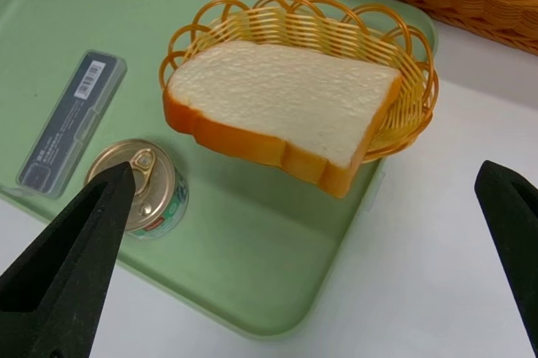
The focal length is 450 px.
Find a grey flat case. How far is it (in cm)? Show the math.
Location: (72, 124)
Edges: (35, 193), (111, 55)
Size in the image = √((111 − 35)² + (193 − 55)²) = 158 px
Physical size ≈ 12.6 cm
Distance = focal length × physical size ÷ size in the image = 450 × 12.6 ÷ 158 = 35.9 cm
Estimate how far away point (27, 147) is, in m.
0.37
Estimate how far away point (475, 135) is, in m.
0.31
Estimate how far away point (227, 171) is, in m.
0.33
